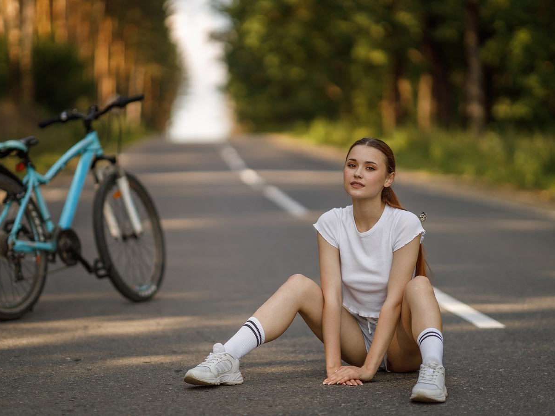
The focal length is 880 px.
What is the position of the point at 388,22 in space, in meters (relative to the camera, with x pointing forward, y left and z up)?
(33.83, -4.24, 7.08)

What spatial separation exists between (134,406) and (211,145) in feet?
121

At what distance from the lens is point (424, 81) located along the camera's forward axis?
135 ft

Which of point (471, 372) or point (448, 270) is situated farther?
point (448, 270)

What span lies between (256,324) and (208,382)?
384mm

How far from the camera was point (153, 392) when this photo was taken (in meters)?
4.31

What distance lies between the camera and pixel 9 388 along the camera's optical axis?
4.38m

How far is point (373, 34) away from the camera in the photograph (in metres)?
36.0

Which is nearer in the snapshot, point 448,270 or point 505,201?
point 448,270

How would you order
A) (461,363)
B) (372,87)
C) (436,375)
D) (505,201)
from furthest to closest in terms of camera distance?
(372,87)
(505,201)
(461,363)
(436,375)

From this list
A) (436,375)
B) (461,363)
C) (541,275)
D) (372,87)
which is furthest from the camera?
(372,87)

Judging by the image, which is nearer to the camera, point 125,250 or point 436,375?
point 436,375

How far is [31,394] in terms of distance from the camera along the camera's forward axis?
14.0ft

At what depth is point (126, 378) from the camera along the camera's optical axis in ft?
15.1

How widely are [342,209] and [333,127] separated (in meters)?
40.6

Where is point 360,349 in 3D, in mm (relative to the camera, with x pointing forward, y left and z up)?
(4596, -428, -733)

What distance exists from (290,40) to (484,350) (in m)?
47.2

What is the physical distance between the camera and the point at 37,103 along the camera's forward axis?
119ft

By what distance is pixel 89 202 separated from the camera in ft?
49.9

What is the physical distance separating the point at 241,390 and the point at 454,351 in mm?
1507

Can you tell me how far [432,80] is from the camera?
120 ft

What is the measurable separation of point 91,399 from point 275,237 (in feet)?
22.2

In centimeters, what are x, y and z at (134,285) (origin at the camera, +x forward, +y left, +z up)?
(696, 113, -61)
